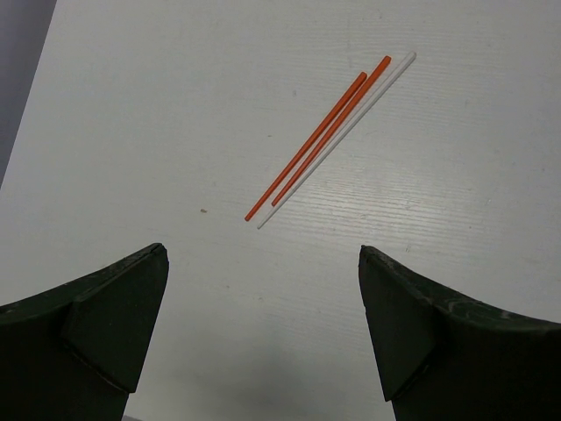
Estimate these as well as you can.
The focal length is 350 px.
Q1. Tell me how far into the scene the surface at (554, 235) sits, measured from the camera.
A1. about 29.4 centimeters

Q2. Tell me how far into the scene the surface at (244, 247) sits, measured from the camera.
A2. about 33.7 centimeters

Q3. Tell me how far into the scene the surface at (255, 200) sits, measured from the camera.
A3. about 34.3 centimeters

Q4. Tell me how far into the scene the surface at (285, 324) sits, measured from the camera.
A4. about 31.8 centimeters

Q5. Tell me how far into the scene the surface at (74, 91) sits, measured from the camera.
A5. about 40.2 centimeters

Q6. Tell me how far into the scene the surface at (266, 405) sits, measured from the camera.
A6. about 30.9 centimeters

Q7. Give me the range from the camera to the surface at (66, 366).
A7. about 7.9 centimeters

